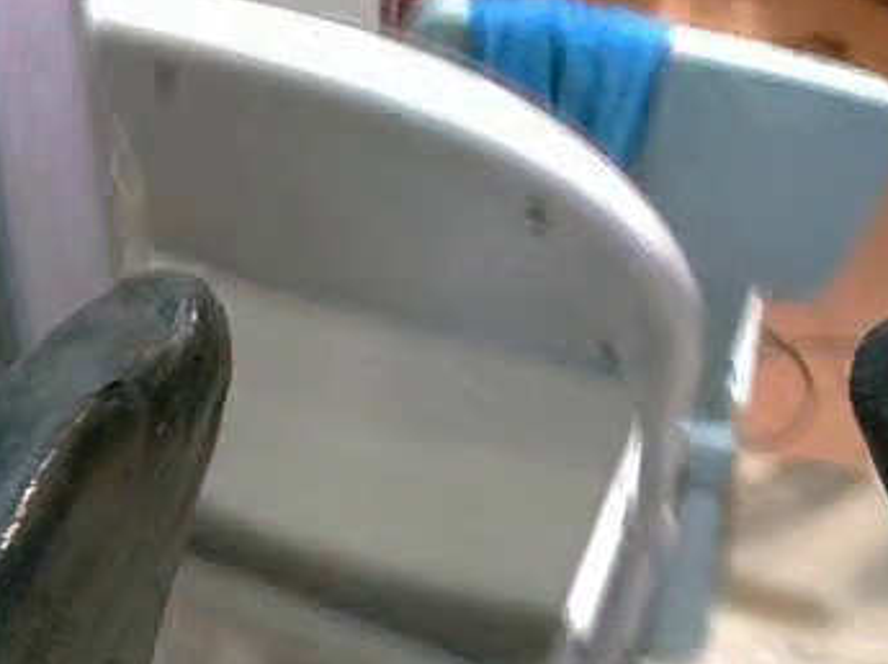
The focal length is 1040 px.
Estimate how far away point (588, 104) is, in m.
0.70
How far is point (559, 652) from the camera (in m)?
0.56
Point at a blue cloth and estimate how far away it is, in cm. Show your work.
Location: (559, 63)
Edge pixels: (463, 45), (655, 97)
Size in pixels = sqrt((655 - 463)**2 + (97 - 45)**2) = 199 px
Physical size ~ 13.5 cm
Depth = focal length * physical size / size in pixels = 1040 * 13.5 / 199 = 70.6 cm
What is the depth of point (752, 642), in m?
1.06
